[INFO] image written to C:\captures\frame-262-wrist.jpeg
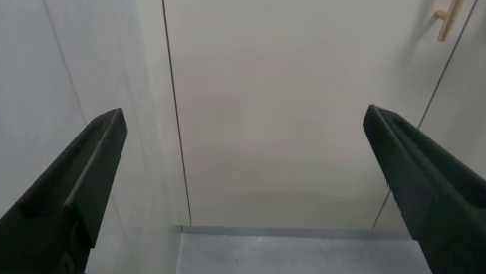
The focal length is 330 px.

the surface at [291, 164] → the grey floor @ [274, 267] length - 30 centimeters
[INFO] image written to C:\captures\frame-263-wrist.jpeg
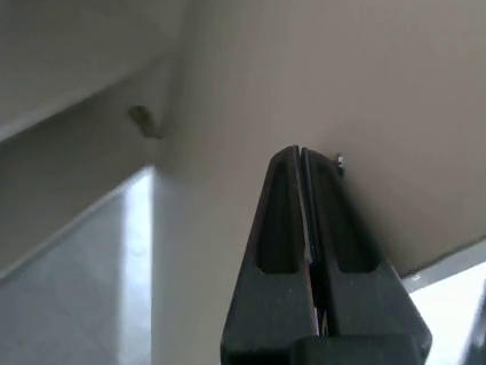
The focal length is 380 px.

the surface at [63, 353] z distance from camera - 64 centimeters
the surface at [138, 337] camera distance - 70 centimeters
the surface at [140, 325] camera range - 71 centimeters
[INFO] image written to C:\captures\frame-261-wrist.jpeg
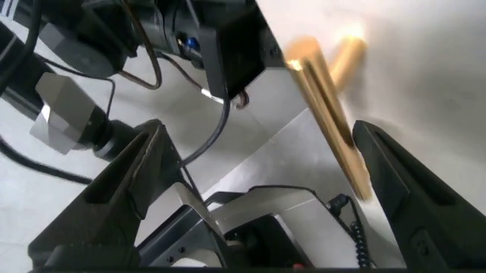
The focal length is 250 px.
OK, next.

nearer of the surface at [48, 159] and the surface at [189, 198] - the surface at [189, 198]
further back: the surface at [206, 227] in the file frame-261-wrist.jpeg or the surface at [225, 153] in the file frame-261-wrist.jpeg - the surface at [225, 153] in the file frame-261-wrist.jpeg
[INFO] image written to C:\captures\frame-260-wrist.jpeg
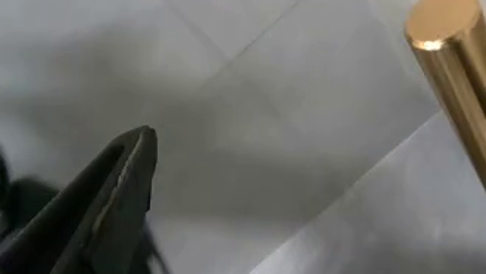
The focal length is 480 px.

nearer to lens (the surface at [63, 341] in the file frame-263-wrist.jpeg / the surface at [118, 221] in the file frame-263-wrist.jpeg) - the surface at [63, 341] in the file frame-263-wrist.jpeg
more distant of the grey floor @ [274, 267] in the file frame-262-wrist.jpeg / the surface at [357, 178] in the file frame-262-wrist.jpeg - the grey floor @ [274, 267] in the file frame-262-wrist.jpeg
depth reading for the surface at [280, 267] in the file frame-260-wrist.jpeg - 115 centimeters
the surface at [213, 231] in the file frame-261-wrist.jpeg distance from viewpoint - 44 centimeters
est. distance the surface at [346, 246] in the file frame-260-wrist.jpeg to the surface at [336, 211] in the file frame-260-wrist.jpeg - 9 centimeters
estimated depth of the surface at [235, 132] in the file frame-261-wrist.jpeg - 102 centimeters
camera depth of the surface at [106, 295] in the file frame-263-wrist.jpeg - 70 centimeters
